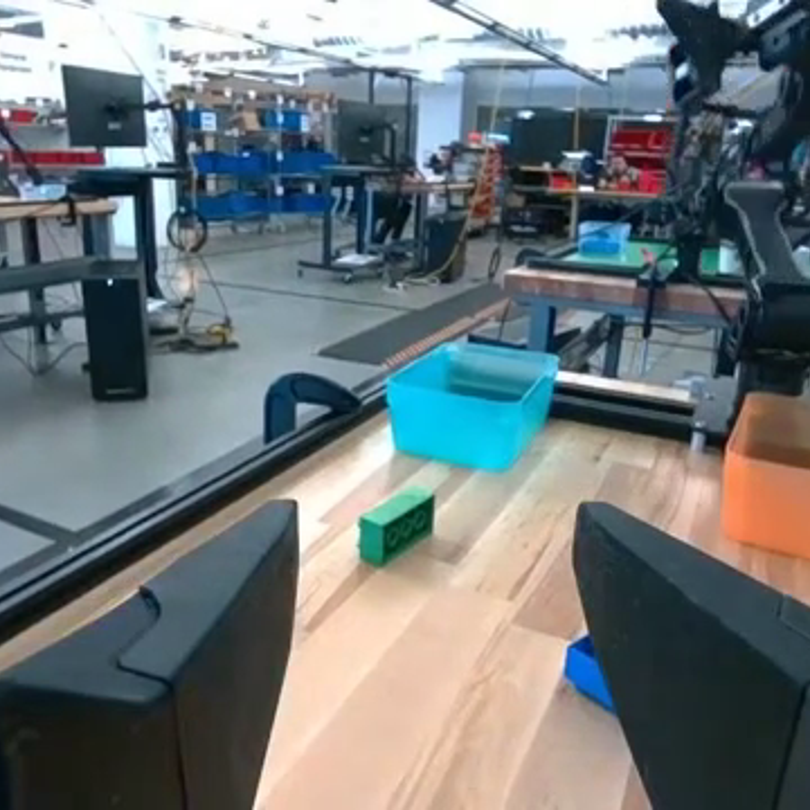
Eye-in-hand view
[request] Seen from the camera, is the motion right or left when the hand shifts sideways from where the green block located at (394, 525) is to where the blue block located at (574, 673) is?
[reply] Right.
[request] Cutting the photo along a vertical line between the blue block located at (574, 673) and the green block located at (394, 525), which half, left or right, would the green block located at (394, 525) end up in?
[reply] Left.
